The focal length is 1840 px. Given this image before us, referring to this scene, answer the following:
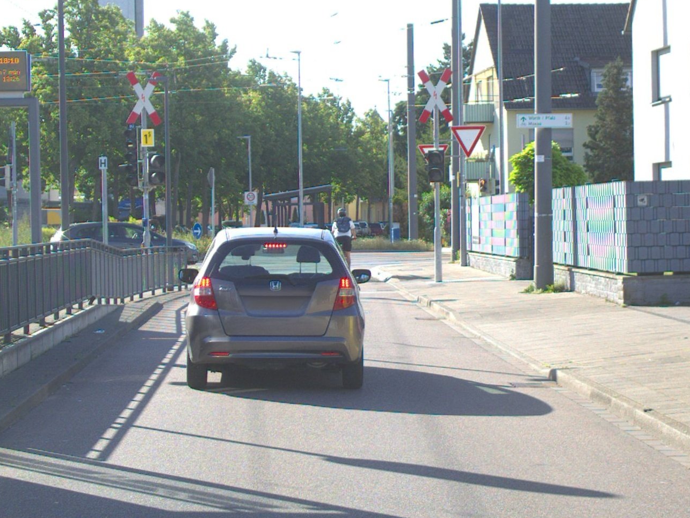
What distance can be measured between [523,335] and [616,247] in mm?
6370

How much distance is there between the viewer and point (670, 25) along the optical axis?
159 ft

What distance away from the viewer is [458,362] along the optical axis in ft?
68.1

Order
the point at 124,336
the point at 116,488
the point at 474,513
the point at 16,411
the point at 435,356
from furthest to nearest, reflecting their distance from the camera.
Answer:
the point at 124,336 → the point at 435,356 → the point at 16,411 → the point at 116,488 → the point at 474,513

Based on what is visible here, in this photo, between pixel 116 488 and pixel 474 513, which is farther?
pixel 116 488

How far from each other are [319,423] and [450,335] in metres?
11.3

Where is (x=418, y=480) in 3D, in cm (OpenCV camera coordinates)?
(45, 134, 1129)

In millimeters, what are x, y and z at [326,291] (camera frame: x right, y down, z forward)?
(-163, 287, 16345)

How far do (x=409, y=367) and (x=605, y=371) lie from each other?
2542 millimetres

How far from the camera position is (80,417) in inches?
574

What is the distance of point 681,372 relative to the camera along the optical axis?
57.6 ft

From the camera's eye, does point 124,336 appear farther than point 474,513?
Yes

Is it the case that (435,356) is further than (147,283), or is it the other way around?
(147,283)

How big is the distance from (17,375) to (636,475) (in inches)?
291

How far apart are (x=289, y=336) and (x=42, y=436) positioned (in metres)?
3.59

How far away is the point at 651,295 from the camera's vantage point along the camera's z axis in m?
28.4

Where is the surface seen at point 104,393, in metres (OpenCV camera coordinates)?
(-2.18, 1.21, 16.60)

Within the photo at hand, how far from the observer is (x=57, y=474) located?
11237 mm

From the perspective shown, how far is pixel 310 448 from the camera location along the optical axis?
12.8m

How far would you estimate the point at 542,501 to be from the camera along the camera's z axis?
10612 millimetres

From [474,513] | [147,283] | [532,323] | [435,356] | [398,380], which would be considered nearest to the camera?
[474,513]

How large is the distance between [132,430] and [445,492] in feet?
12.1

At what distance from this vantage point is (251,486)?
1096 cm
